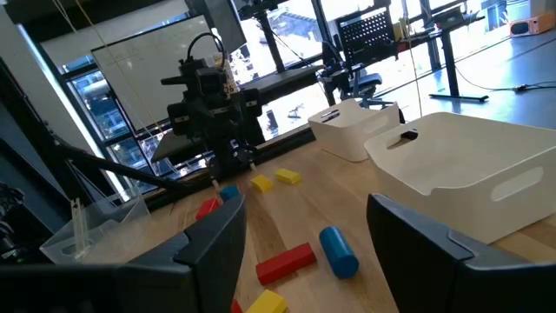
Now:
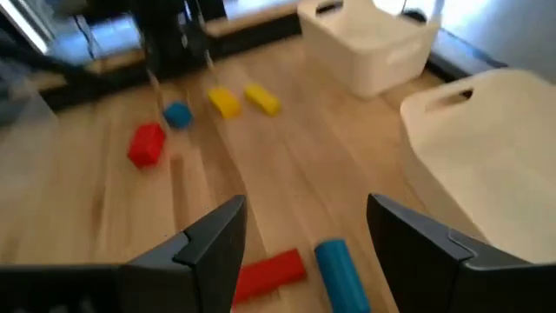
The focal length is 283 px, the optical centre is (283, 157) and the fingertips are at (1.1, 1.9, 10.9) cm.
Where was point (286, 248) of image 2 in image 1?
[300, 243]
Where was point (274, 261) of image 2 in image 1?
[291, 251]
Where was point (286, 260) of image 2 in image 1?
[300, 249]
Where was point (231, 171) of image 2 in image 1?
[266, 218]
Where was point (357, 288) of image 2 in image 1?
[345, 246]
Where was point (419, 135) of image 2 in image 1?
[391, 167]
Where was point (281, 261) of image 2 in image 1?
[297, 250]
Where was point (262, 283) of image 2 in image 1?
[283, 264]
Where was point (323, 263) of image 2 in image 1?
[324, 241]
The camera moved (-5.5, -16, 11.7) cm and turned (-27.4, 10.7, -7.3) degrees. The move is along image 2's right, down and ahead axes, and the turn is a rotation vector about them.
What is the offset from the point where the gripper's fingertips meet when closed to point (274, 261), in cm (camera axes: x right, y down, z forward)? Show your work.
Same point in image 1: (291, 251)
Lens distortion: small
Without the rotation = (291, 251) rotated by (27.4, -10.7, 7.3) degrees = (234, 109)
Shift in y = 109 - 261 = -152 px
Pixels from centre = 109 - 157 = -48 px
Depth = (focal length * move down - pixels from centre * move ahead) / shift = (283 * (-16) - (-48) * 11.7) / (-152) = (-4528 - (-561.6)) / (-152) = -3966.4 / (-152) = 26.1 cm
Right of the camera = (x - centre x) * depth / focal length = (274 - 283) * 26.1 / 283 = -0.8 cm
Down from the camera = (y - centre y) * depth / focal length = (261 - 157) * 26.1 / 283 = 9.6 cm
Offset = (right, down, depth) - fingertips = (-0.8, 9.6, 26.1) - (1.1, 1.9, 10.9) = (-1.9, 7.7, 15.2) cm
Would the fingertips close on that exact spot? no
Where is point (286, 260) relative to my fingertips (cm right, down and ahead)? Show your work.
Same point in image 1: (300, 249)
Lens distortion: small
Without the rotation = (300, 249) rotated by (27.4, -10.7, 7.3) degrees = (243, 108)
Shift in y = 108 - 260 = -152 px
Pixels from centre = 108 - 157 = -49 px
Depth = (focal length * move down - pixels from centre * move ahead) / shift = (283 * (-16) - (-49) * 11.7) / (-152) = (-4528 - (-573.3)) / (-152) = -3954.7 / (-152) = 26.0 cm
Right of the camera = (x - centre x) * depth / focal length = (286 - 283) * 26.0 / 283 = 0.3 cm
Down from the camera = (y - centre y) * depth / focal length = (260 - 157) * 26.0 / 283 = 9.5 cm
Offset = (right, down, depth) - fingertips = (0.3, 9.5, 26.0) - (1.1, 1.9, 10.9) = (-0.8, 7.6, 15.1) cm
Would the fingertips close on that exact spot? no
